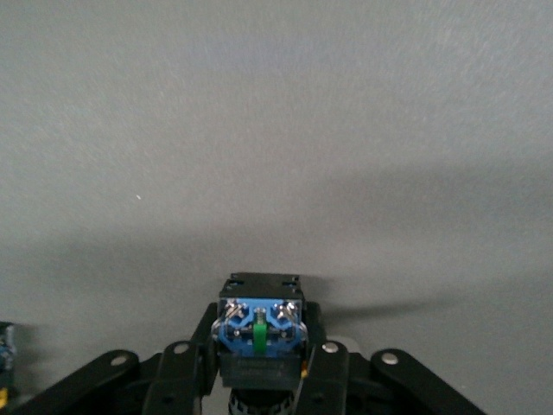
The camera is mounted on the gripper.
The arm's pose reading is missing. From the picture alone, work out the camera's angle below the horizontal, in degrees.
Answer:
80
